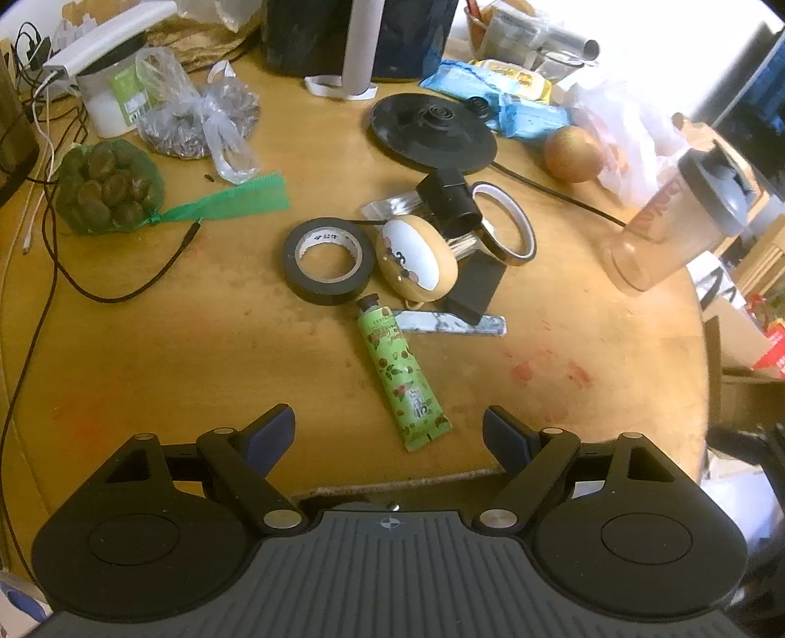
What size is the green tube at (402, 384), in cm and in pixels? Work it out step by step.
Actual span ≈ 11.1 cm
Opposite edges: (360, 300), (430, 441)
Apparent span = √((430 − 360)² + (441 − 300)²) = 157 px
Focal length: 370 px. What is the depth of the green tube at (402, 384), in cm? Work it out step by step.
Distance = focal length × actual span ÷ apparent span = 370 × 11.1 ÷ 157 = 26.2 cm
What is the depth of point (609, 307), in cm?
33.8
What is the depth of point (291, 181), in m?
0.32
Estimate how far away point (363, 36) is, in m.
0.29
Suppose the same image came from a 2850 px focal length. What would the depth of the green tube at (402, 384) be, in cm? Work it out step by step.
Distance = focal length × actual span ÷ apparent span = 2850 × 11.1 ÷ 157 = 201.5 cm
